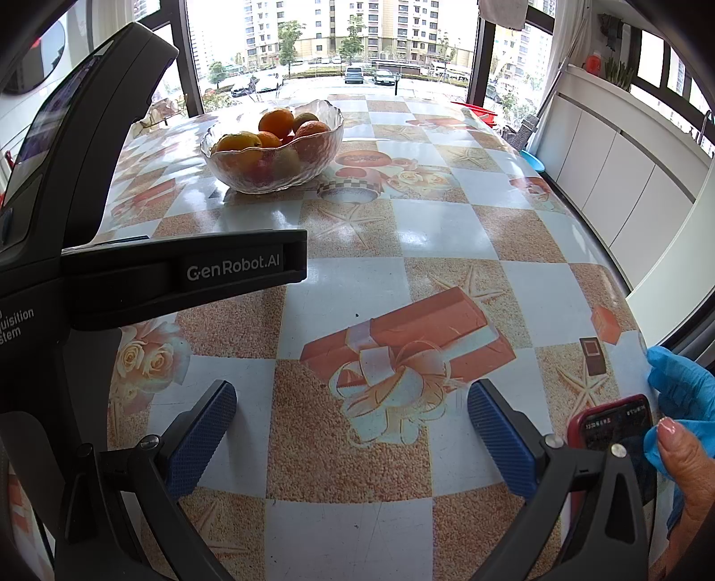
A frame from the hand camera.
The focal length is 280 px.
Question: What is the depth value of point (491,277)?
Options: 15.1 cm | 7.4 cm
Answer: 15.1 cm

Question: What is the depth value of point (196,148)?
Options: 15.9 cm | 29.2 cm
Answer: 29.2 cm

Question: What is the depth value of point (307,184)?
Options: 21.2 cm | 10.7 cm
Answer: 21.2 cm

